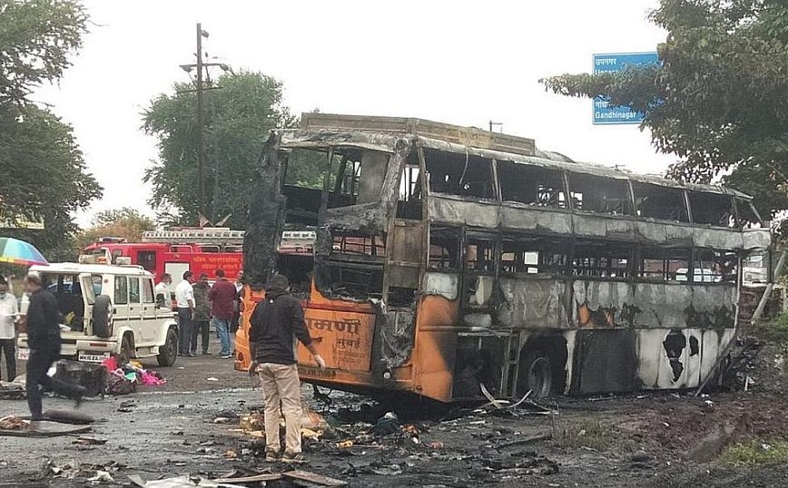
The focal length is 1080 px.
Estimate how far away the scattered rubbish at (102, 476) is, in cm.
892.2
